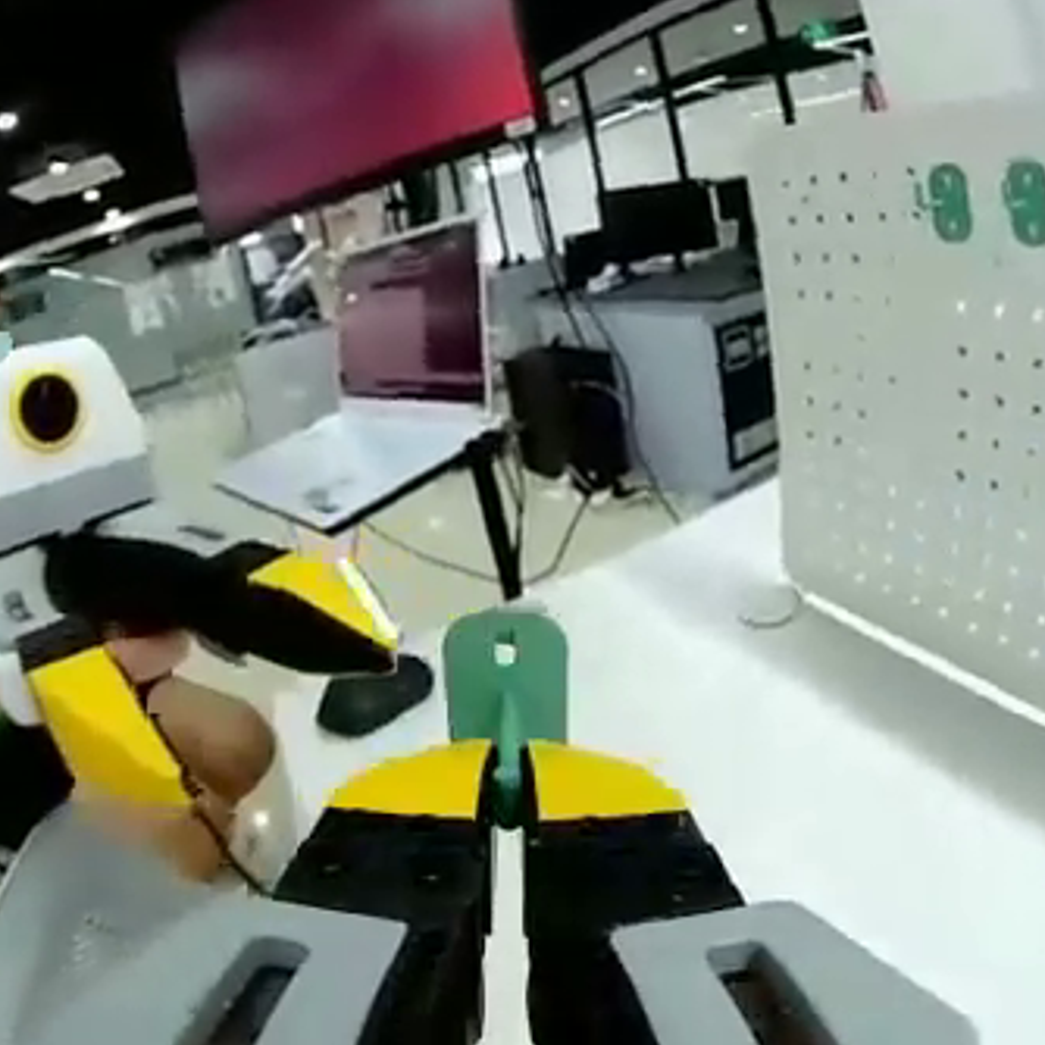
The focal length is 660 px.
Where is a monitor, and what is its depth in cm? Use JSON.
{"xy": [405, 314], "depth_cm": 85.0}
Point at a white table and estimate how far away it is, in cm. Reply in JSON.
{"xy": [905, 915], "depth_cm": 22.2}
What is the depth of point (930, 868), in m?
0.243
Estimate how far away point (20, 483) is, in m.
0.170
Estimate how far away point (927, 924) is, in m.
0.211
